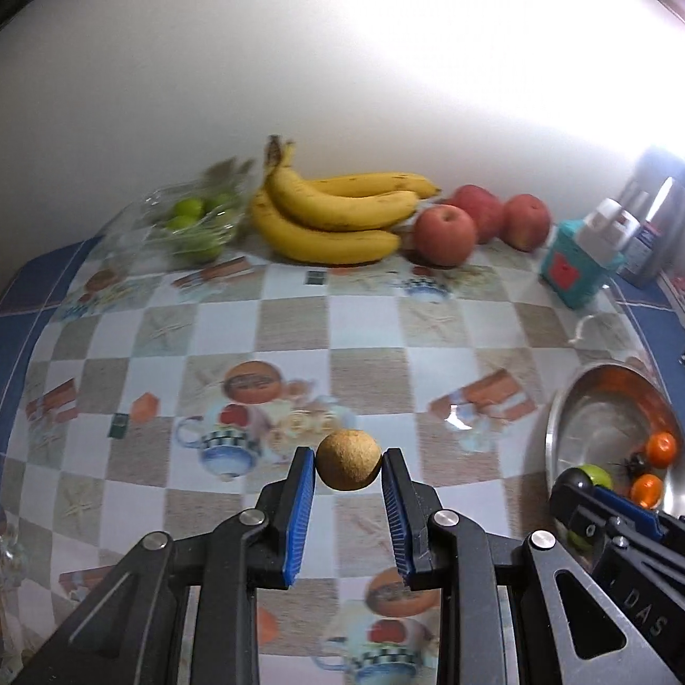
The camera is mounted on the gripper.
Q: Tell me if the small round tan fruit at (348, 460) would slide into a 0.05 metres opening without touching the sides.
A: Yep
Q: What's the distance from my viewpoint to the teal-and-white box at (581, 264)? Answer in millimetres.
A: 279 millimetres
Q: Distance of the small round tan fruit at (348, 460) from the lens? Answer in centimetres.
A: 11.2 centimetres
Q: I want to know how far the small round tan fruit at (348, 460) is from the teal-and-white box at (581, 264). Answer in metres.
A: 0.349 metres
